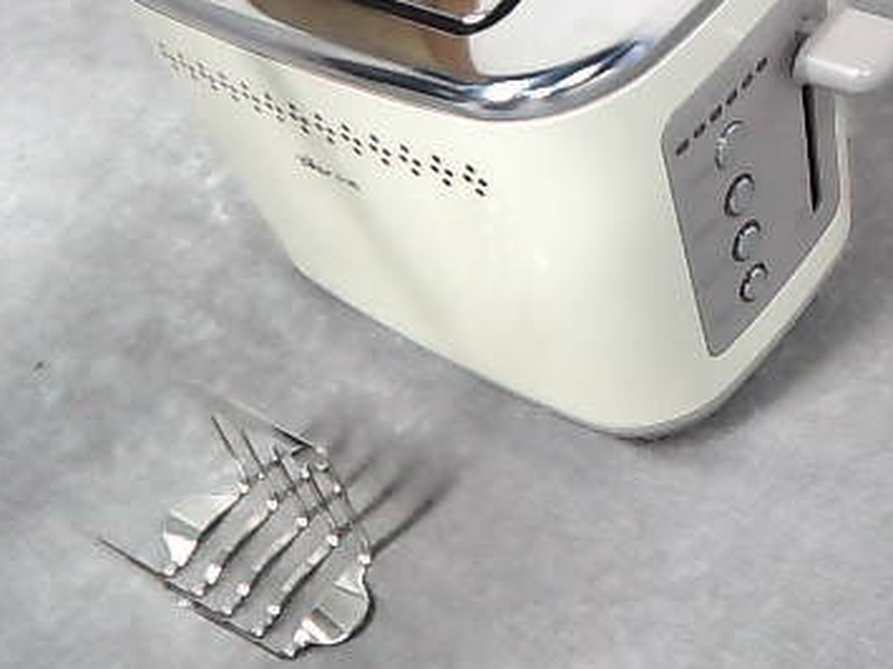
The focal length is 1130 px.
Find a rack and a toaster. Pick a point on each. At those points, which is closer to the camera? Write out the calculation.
Rack: at (272, 547), depth ≈ 47.9 cm
Toaster: at (494, 149), depth ≈ 32.1 cm
Compare the depths: 32.1 < 47.9
Answer: toaster
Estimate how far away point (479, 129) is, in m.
0.317
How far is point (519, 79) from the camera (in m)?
0.305
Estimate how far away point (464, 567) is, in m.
0.445
